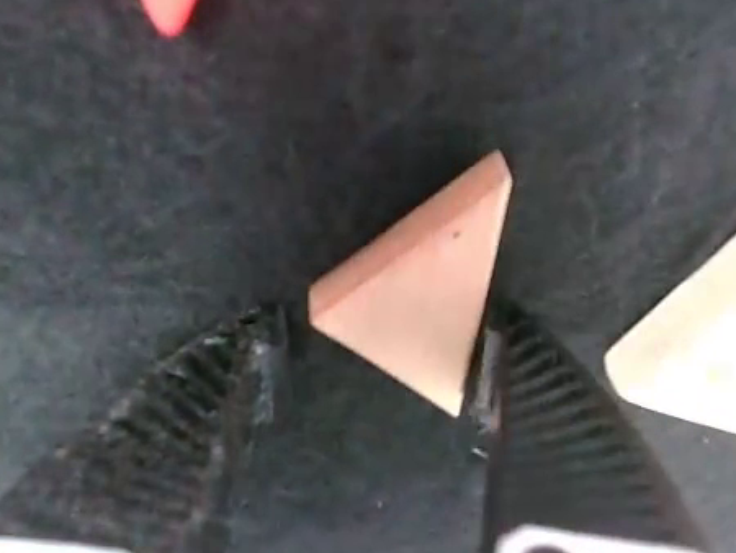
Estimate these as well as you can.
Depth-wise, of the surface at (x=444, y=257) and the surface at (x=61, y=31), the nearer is the surface at (x=61, y=31).
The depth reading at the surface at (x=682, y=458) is 16cm.
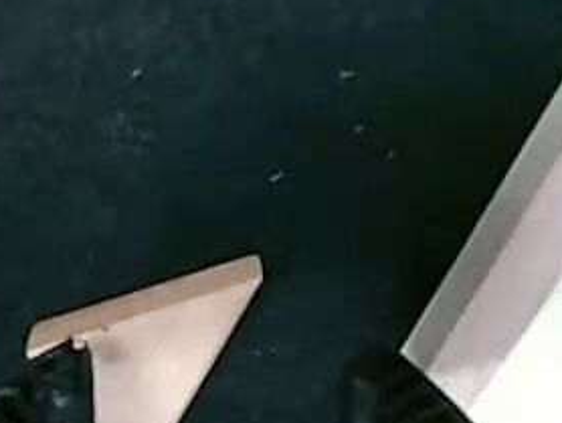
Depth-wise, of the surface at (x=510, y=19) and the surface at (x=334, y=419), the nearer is the surface at (x=510, y=19).
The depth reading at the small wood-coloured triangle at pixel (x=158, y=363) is 13cm.
